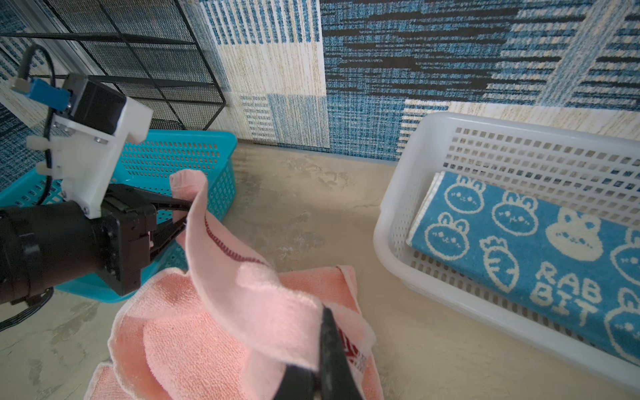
How big is the depth gap between the spot at pixel <163, 45> and the spot at pixel <319, 276>? A rough figure will do. Tell me briefly. Around 0.14 meters deeper.
How big is the depth gap between the spot at pixel <218, 106> and the blue towel @ <540, 242>? A rough figure will do. Tell me briefly. Around 0.22 meters deeper.
How big is the depth gap between the spot at pixel <457, 144> and the spot at pixel <112, 353>? A rough figure will do. Tell me briefly. Around 0.16 meters deeper.
How big is the depth gap between the spot at pixel <247, 151> and the spot at pixel <537, 358>? A rough figure will do. Tell me briefly. Around 0.28 meters deeper.
If you stretched a string from the blue towel @ <540, 242> straight to the spot at pixel <537, 358>, how long would it be? A rough figure will do. Tell me briefly. Around 0.12 meters.
distance the spot at pixel <112, 353> and the spot at pixel <218, 106>
A rough figure will do. Tell me briefly. Just about 0.44 meters.
In three-dimensional space, how far apart are the spot at pixel <247, 151> and the spot at pixel <163, 45>? A rough figure will do. Tell me briefly. Roughly 0.25 meters.
